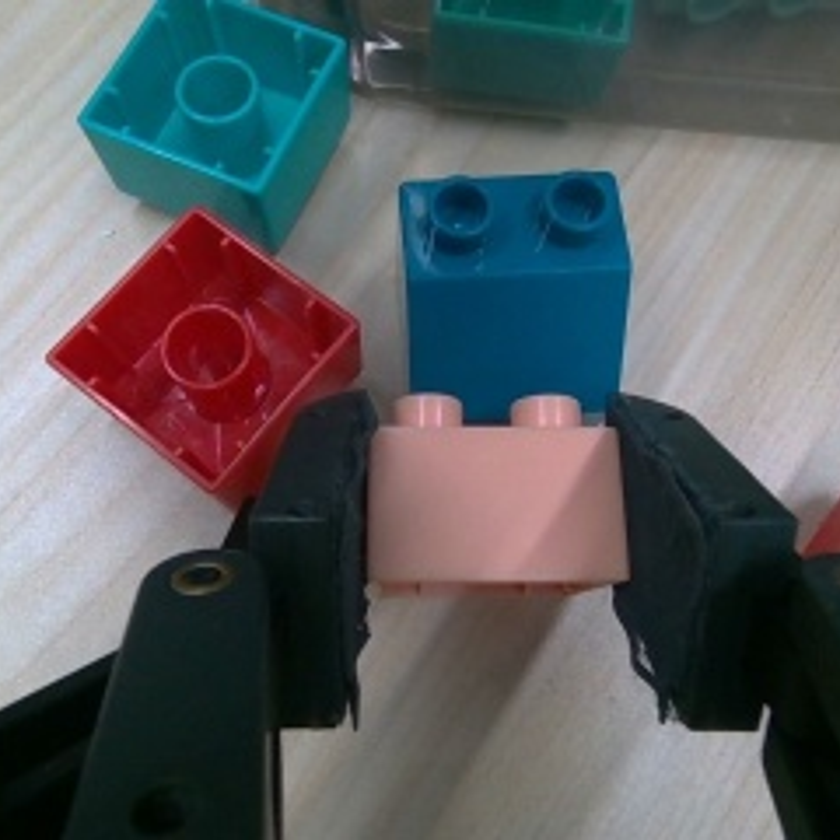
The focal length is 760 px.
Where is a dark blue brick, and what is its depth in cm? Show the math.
Location: (516, 292)
Edge pixels: (406, 301), (627, 294)
Apparent span = √((627 - 406)² + (301 - 294)²) = 221 px
Real span ≈ 3.1 cm
Distance = focal length × real span / apparent span = 760 × 3.1 / 221 = 10.7 cm
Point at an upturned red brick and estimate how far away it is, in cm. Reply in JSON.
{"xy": [204, 358], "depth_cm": 11.5}
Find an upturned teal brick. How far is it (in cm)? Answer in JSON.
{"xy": [215, 113], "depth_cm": 12.7}
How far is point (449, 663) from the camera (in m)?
0.118
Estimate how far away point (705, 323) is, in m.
0.136
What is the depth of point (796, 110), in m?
0.146
